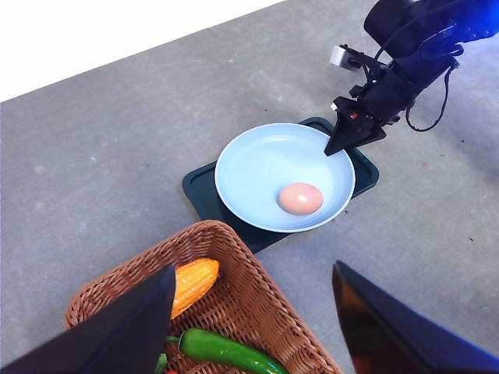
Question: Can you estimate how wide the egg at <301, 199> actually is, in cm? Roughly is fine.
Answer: About 6 cm across.

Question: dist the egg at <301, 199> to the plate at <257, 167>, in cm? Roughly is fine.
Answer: Around 11 cm.

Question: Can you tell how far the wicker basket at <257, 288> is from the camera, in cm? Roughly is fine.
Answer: Looks like 39 cm.

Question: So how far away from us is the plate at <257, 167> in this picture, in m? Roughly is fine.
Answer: 0.56 m.

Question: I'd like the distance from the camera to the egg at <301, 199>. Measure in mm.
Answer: Depth: 487 mm.

